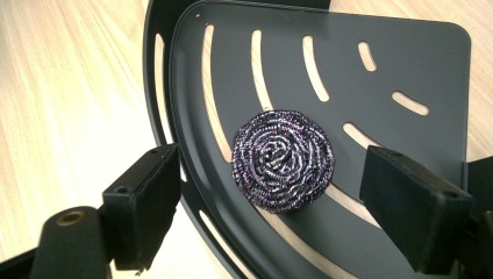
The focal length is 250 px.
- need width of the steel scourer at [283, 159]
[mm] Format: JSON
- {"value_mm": 54}
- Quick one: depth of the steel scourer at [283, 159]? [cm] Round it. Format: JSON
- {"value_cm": 13}
